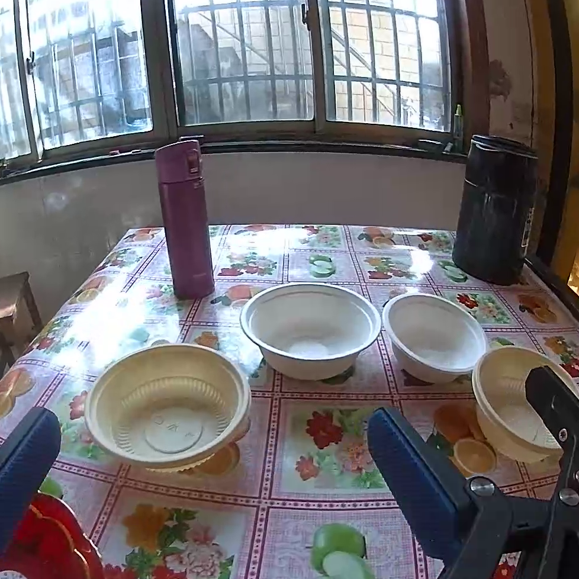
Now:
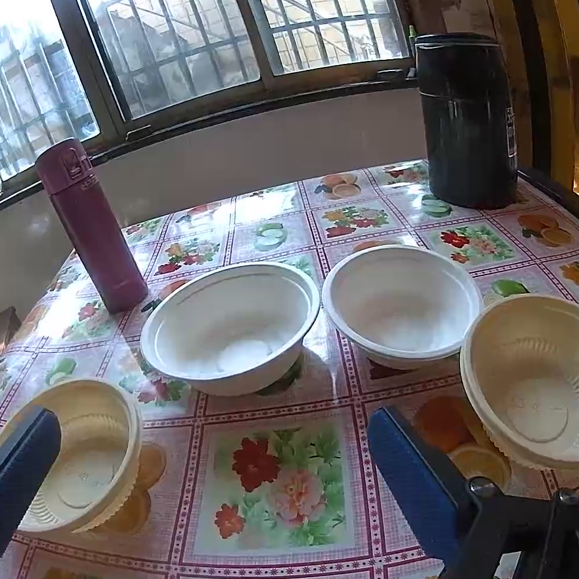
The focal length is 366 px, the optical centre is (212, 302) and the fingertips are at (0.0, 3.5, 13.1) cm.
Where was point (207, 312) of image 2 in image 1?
[286, 314]
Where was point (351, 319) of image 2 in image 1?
[401, 339]
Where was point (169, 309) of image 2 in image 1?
[258, 304]
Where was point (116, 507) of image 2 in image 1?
[213, 452]
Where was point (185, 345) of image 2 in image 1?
[266, 335]
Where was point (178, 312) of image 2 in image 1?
[264, 309]
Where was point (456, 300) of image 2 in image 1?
[469, 343]
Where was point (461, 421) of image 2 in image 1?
[465, 422]
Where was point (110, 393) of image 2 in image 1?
[214, 360]
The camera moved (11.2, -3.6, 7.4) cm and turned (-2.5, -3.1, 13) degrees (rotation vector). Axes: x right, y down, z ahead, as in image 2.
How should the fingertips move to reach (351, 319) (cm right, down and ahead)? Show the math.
Same point in image 1: (401, 339)
Lens distortion: too large to triangulate
Depth: about 29.1 cm
Right of the camera: about 11.7 cm
Down from the camera: about 1.5 cm
Offset = (right, down, depth) - fingertips = (11.7, 1.5, 29.1) - (0.0, 3.5, 13.1) = (11.7, -2.0, 16.0) cm
If I closed now, would that point be between the fingertips? no
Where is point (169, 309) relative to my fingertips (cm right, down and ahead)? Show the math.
Same point in image 1: (258, 304)
Lens distortion: small
With the camera's turn undone = (258, 304) rotated by (2.5, 3.1, -13) degrees = (276, 275)
Disparity in x = 276 - 169 = 107 px
Pixels from centre = 276 - 212 = 64 px
Depth = (focal length * move right - pixels from centre * move ahead) / disparity = (366 * 11.2 - 64 * 7.4) / 107 = (4099.2 - 473.6) / 107 = 3625.6 / 107 = 33.9 cm
Right of the camera = (x - centre x) * depth / focal length = (169 - 212) * 33.9 / 366 = -4.0 cm
Down from the camera = (y - centre y) * depth / focal length = (309 - 302) * 33.9 / 366 = 0.6 cm
Offset = (right, down, depth) - fingertips = (-4.0, 0.6, 33.9) - (0.0, 3.5, 13.1) = (-4.0, -2.9, 20.8) cm
If I closed now, would that point be between the fingertips? no
